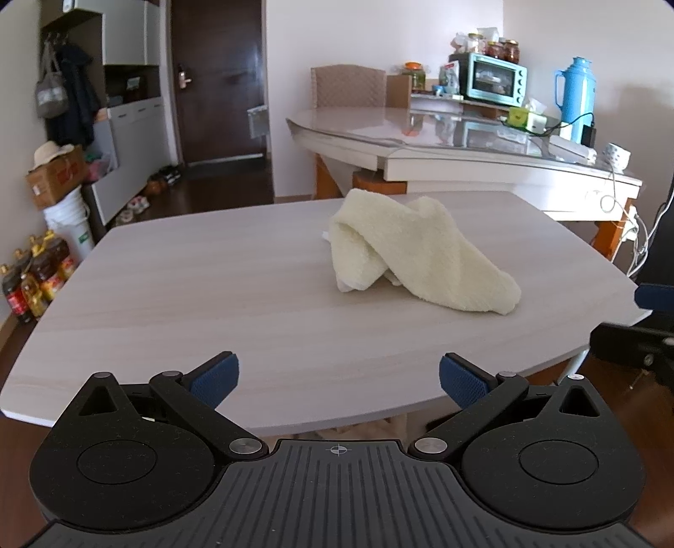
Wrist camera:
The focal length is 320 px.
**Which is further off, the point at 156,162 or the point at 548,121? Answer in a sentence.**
The point at 156,162 is farther.

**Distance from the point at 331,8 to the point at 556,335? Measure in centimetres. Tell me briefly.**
Approximately 201.8 cm.

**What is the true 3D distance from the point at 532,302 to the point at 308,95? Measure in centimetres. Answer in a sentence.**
I get 182.0 cm.

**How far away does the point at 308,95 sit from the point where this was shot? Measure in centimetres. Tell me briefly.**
Roughly 166.9 cm from the viewpoint.

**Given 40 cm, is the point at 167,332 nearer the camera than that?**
Yes.

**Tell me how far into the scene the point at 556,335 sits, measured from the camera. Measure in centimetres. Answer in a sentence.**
It's roughly 24.7 cm from the lens.

